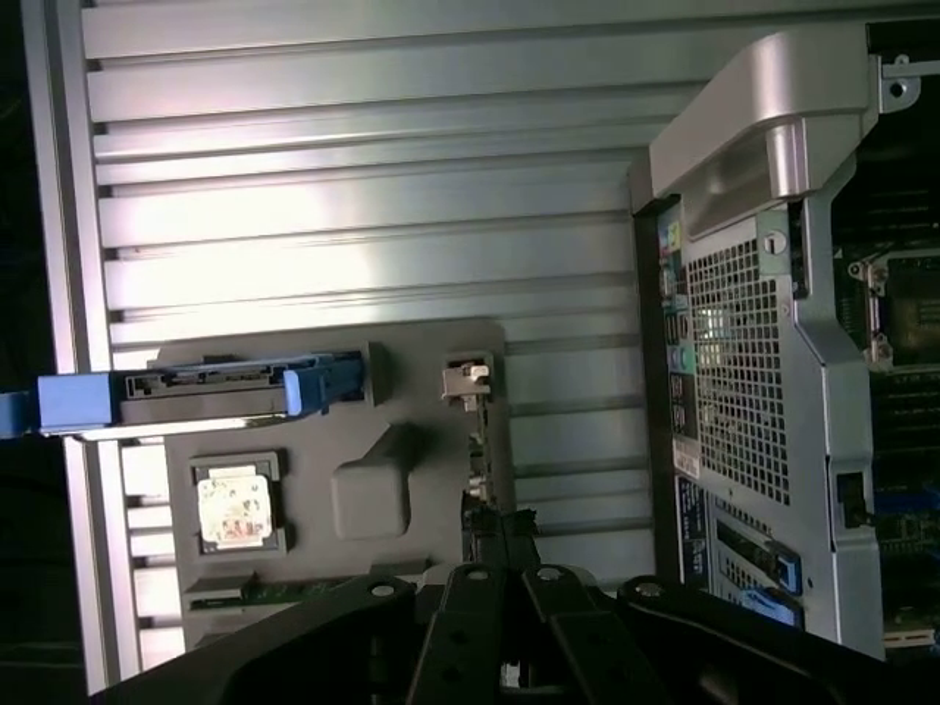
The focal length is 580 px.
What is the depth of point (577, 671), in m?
0.075
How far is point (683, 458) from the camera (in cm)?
34.2
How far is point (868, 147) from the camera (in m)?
0.337
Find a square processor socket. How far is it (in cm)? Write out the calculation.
Location: (237, 485)
Edge pixels: (234, 456), (243, 551)
Apparent span = √((243 - 234)² + (551 - 456)²) = 95 px
Physical span ≈ 5.9 cm
Depth = focal length · physical span / apparent span = 580 · 5.9 / 95 = 36.0 cm
